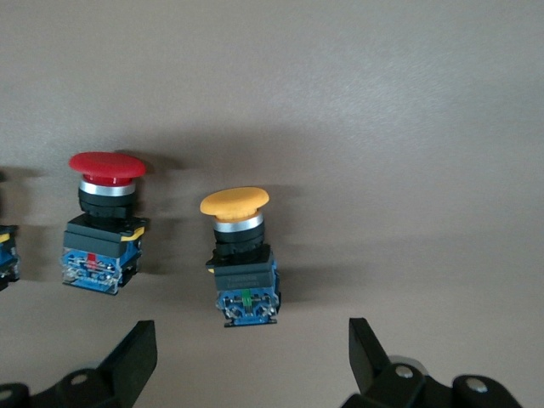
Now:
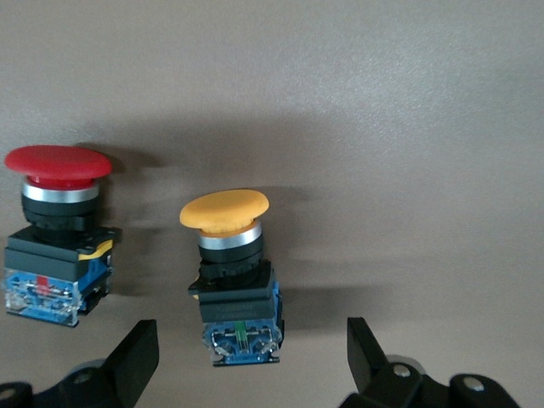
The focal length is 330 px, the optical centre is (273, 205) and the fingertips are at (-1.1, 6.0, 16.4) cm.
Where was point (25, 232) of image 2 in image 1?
[78, 219]
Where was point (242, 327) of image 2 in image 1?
[248, 294]
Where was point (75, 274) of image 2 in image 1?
[118, 251]
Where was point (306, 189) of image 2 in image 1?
[298, 187]
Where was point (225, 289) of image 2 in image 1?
[234, 264]
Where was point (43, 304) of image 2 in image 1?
[92, 276]
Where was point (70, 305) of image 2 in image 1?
[112, 277]
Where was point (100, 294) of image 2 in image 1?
[132, 272]
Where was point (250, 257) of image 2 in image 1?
[254, 239]
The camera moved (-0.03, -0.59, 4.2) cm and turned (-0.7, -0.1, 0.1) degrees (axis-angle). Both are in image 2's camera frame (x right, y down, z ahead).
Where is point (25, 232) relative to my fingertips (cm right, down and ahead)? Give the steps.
In image 1: (78, 219)
Lens distortion: small
With the camera's turn undone = (78, 219) rotated by (0.7, 0.1, -0.1) degrees = (79, 215)
Shift in x = 79 − 25 = 54 px
Pixels from centre = 79 − 273 = -194 px
Depth = (focal length × move right − pixels from centre × move ahead) / shift = (330 × (-0.03) − (-194) × 4.2) / 54 = (-9.9 − (-814.8)) / 54 = 804.9 / 54 = 14.9 cm
Right of the camera ≈ -11.4 cm
Down from the camera ≈ 1.2 cm
Offset = (right, down, depth) − fingertips = (-11.4, 1.2, 14.9) − (-1.1, 6.0, 16.4) = (-10.3, -4.8, -1.5) cm
Between the fingers? no
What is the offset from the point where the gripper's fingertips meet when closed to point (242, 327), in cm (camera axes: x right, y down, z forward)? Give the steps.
In image 1: (248, 294)
Lens distortion: small
With the camera's turn undone = (248, 294) rotated by (0.7, 0.1, -0.1) degrees = (249, 290)
Shift in y = 290 − 327 = -37 px
Pixels from centre = 290 − 205 = 85 px
Depth = (focal length × move down − pixels from centre × move ahead) / shift = (330 × (-0.59) − 85 × 4.2) / (-37) = (-194.7 − 357) / (-37) = -551.7 / (-37) = 14.9 cm
Right of the camera = (x − centre x) × depth / focal length = (242 − 273) × 14.9 / 330 = -1.4 cm
Down from the camera = (y − centre y) × depth / focal length = (327 − 205) × 14.9 / 330 = 5.5 cm
Offset = (right, down, depth) − fingertips = (-1.4, 5.5, 14.9) − (-1.1, 6.0, 16.4) = (-0.3, -0.5, -1.5) cm
Between the fingers? yes
